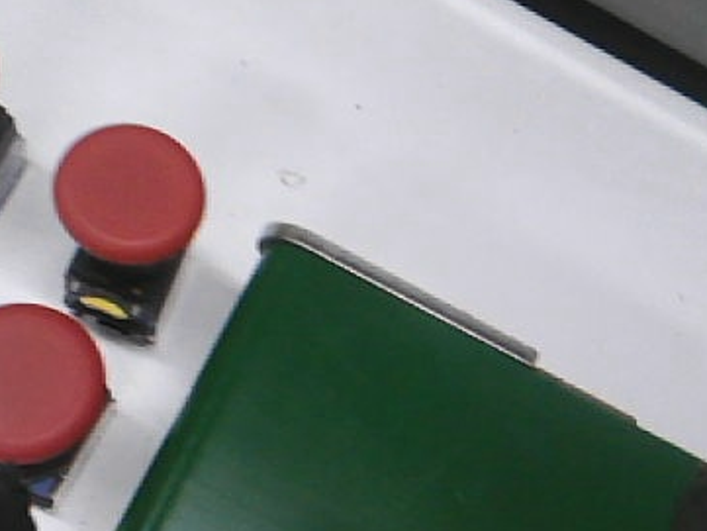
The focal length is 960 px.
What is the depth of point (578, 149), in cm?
36.9
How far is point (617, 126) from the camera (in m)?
0.376
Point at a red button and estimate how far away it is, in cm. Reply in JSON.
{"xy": [128, 187], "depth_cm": 24.5}
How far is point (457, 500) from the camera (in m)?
0.243
